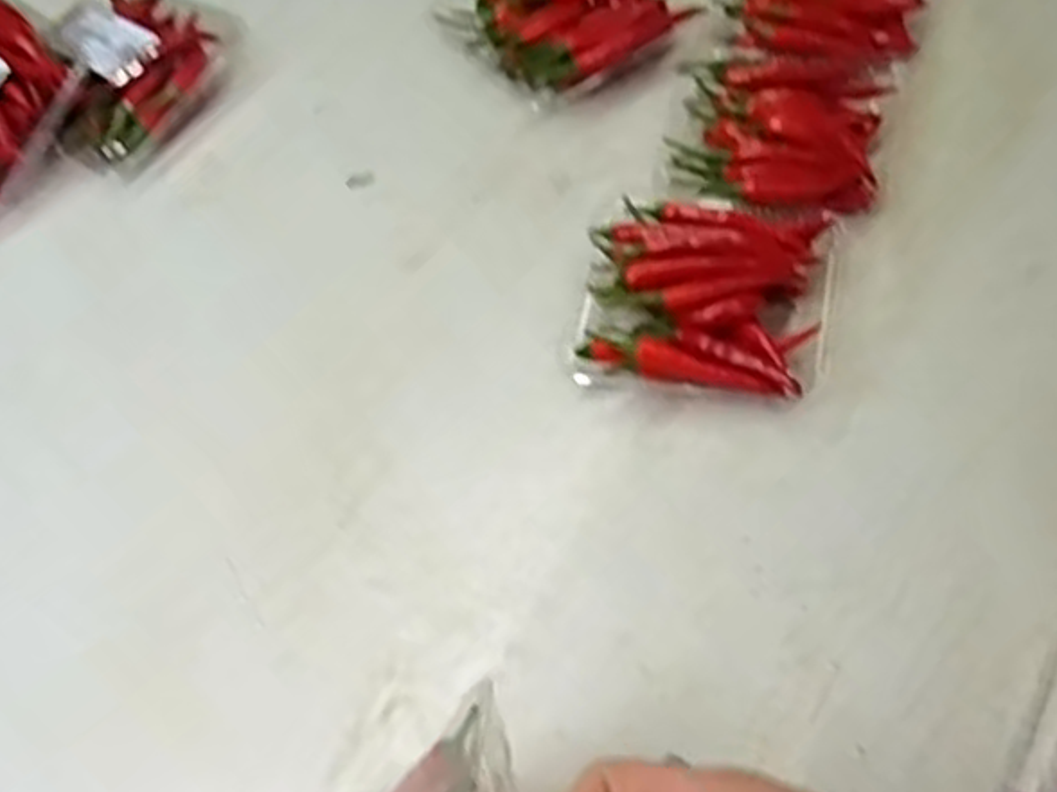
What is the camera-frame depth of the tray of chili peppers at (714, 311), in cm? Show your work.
Opposite edges: (587, 284), (820, 318)
Physical size parallel to the image plane ≈ 11.4 cm
Size in the image = √((820 - 587)² + (318 - 284)²) = 235 px
Focal length ≈ 1130 px
Distance = focal length · physical size / size in the image = 1130 · 11.4 / 235 = 54.8 cm
